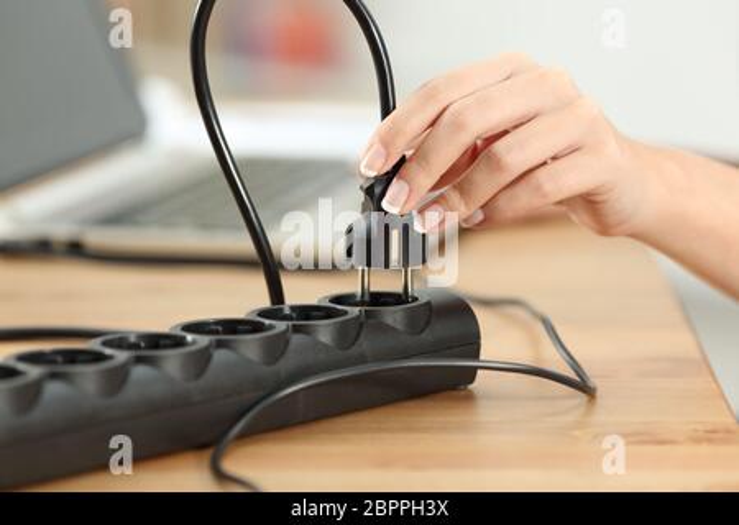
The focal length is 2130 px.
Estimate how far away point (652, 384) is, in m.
1.085
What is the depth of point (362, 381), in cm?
102.1
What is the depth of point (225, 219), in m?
1.504
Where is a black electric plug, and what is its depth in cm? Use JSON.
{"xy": [378, 187], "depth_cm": 105.0}
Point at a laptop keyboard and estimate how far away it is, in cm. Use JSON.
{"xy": [261, 187], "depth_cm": 159.2}
